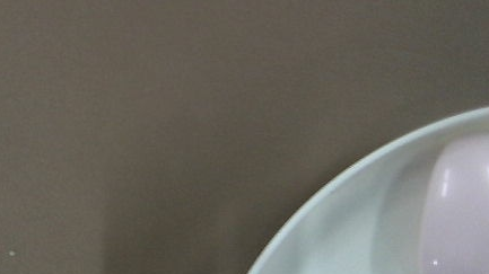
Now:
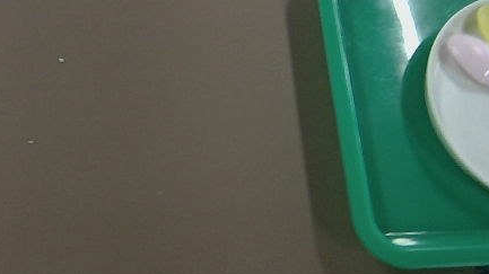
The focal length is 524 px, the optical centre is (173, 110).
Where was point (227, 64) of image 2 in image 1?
out of view
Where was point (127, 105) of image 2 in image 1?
out of view
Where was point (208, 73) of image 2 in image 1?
out of view
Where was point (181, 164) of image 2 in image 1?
out of view
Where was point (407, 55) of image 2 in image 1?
out of view
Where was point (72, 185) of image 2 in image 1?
out of view
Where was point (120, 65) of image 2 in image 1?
out of view
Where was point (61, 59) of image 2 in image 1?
out of view
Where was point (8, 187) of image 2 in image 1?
out of view
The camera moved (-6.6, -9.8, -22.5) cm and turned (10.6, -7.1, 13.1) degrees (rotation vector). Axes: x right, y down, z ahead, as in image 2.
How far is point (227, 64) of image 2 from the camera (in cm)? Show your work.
Match in image 1: out of view, so can't triangulate
Estimated depth ≈ 42.7 cm
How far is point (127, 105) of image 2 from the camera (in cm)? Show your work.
Match in image 1: out of view, so can't triangulate
Estimated depth ≈ 42.7 cm
